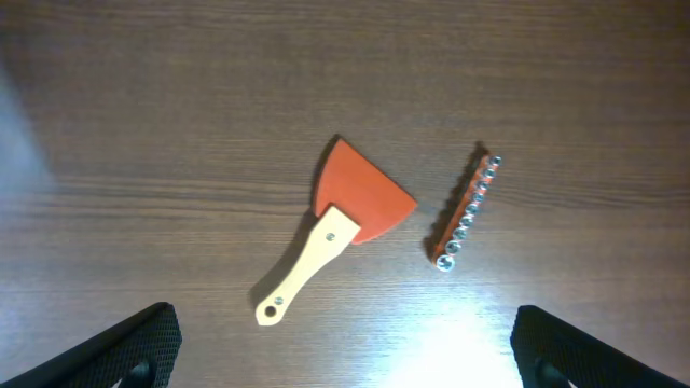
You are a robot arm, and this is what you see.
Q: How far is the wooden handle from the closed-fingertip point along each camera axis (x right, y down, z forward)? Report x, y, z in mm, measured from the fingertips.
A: (-6, 1, 225)
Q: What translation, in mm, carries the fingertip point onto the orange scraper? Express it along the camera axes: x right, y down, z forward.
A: (20, -24, 234)
